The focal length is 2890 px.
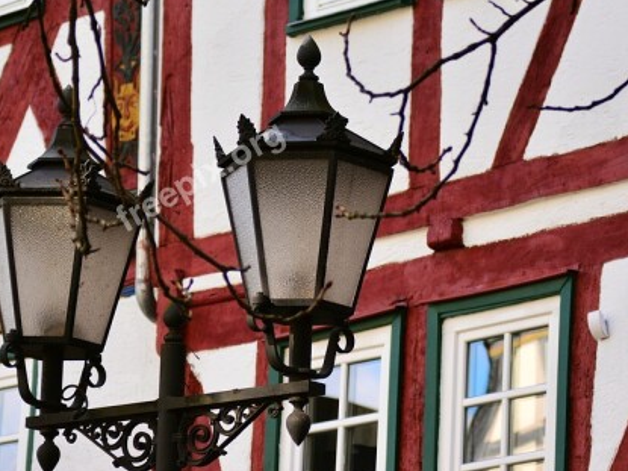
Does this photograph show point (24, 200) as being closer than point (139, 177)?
Yes

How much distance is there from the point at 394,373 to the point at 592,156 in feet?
4.35

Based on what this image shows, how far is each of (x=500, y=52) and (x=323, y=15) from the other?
1.16 meters

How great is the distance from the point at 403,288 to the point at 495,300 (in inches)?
21.4

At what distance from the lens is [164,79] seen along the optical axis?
13.7 meters

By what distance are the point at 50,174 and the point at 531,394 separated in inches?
153

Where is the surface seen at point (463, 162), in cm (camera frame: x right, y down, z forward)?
(63, -31, 1222)

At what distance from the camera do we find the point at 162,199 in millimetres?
13533

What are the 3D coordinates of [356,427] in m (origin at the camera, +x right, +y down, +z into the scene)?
(0.18, 0.83, 12.53)

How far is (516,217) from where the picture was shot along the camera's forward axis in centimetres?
1199

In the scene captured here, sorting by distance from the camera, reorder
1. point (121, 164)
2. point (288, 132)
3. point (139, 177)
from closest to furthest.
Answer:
point (121, 164) < point (288, 132) < point (139, 177)

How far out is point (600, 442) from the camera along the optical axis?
447 inches

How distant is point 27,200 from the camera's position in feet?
26.9

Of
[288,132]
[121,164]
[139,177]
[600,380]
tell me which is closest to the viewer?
[121,164]

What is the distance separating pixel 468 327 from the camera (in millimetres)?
12084

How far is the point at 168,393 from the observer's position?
8.00 metres

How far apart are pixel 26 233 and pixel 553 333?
3983 millimetres

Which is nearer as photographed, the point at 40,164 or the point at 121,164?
the point at 121,164

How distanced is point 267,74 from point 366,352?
58.3 inches

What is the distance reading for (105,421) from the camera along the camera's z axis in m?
8.04

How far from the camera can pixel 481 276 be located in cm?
1207

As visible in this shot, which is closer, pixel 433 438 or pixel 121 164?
pixel 121 164

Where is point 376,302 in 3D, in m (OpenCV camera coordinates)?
(0.27, 0.29, 12.46)
